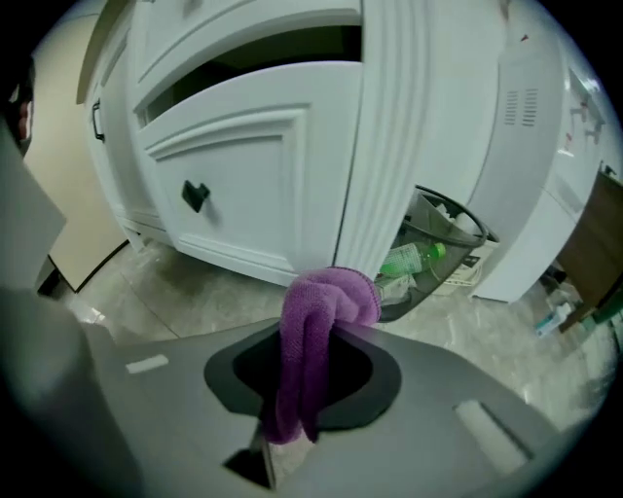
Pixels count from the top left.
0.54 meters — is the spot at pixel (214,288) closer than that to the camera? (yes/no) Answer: Yes.
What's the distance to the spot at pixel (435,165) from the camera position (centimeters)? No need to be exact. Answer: 37 centimeters.
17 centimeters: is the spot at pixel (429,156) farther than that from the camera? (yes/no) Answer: Yes.
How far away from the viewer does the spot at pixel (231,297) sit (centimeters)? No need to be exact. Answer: 37 centimeters.
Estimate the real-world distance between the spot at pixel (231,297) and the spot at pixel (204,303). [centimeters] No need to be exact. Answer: 9 centimeters.
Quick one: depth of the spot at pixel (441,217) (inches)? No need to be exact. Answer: 11 inches.
